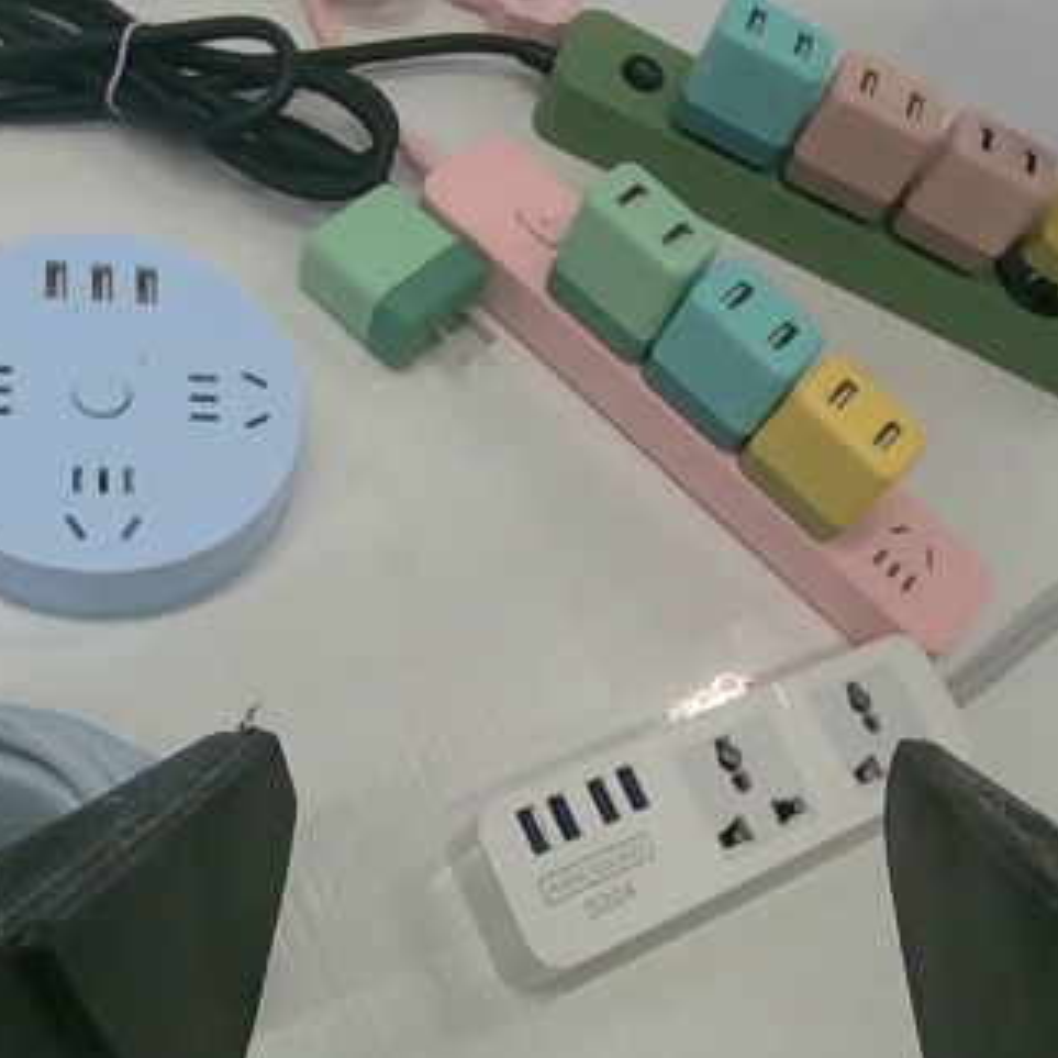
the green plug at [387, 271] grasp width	4.8 centimeters.
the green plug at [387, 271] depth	39.9 centimeters.
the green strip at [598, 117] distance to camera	46.1 centimeters.
